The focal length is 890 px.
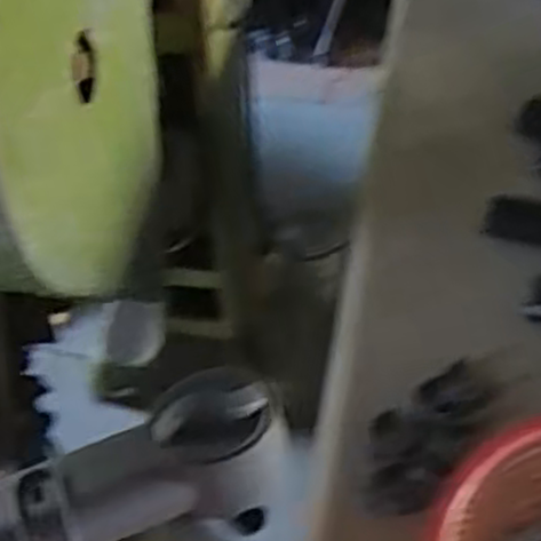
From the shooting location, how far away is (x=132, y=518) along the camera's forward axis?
42.7cm

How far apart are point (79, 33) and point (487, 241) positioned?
0.471m

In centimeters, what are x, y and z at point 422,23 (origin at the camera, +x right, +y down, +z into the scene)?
(20.2, -33.0, 122.2)

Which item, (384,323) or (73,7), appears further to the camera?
(384,323)

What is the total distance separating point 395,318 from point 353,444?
0.154 meters

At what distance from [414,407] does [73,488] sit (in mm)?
432

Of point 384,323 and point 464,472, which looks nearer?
point 464,472

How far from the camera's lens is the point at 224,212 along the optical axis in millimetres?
1724

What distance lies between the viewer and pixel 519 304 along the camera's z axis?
0.894m

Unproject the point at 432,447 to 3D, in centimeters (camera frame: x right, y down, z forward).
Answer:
(13.7, 15.1, 77.2)

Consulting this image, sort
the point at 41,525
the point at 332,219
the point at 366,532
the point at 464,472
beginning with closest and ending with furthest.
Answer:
1. the point at 41,525
2. the point at 464,472
3. the point at 366,532
4. the point at 332,219

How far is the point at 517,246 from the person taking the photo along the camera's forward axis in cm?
95.0

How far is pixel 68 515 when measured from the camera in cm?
42.2

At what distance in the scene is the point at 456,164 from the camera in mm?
1101

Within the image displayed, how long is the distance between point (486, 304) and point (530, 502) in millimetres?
242

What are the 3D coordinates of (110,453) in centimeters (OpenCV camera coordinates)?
(-8.0, 9.1, 44.1)

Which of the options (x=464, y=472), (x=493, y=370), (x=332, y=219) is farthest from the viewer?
(x=332, y=219)

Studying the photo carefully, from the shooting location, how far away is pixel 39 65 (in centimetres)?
75.5

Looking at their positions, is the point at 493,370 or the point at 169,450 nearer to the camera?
the point at 169,450

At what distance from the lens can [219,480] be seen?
0.426 m

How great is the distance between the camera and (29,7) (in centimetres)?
72.0

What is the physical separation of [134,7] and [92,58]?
0.389 ft

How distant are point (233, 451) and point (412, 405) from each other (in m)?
0.404
